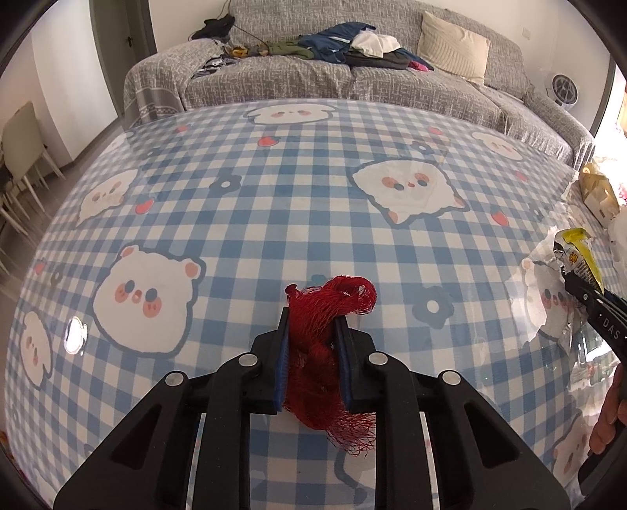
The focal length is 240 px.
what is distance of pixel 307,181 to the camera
Approximately 19.8 cm.
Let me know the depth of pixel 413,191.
Looks like 19.3 cm.
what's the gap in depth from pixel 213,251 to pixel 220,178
Approximately 4.5 cm.
